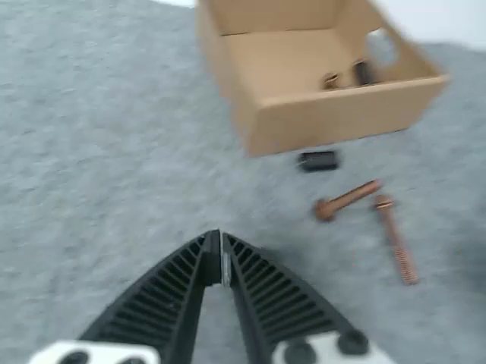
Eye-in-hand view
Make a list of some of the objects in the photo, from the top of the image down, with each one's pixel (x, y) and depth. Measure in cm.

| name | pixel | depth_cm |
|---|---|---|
| cardboard box | [283, 67] | 39.3 |
| black cylinder | [364, 75] | 38.3 |
| copper bolt | [329, 81] | 37.1 |
| black cylinder | [328, 160] | 30.7 |
| copper bolt | [383, 203] | 28.9 |
| copper bolt | [324, 209] | 27.5 |

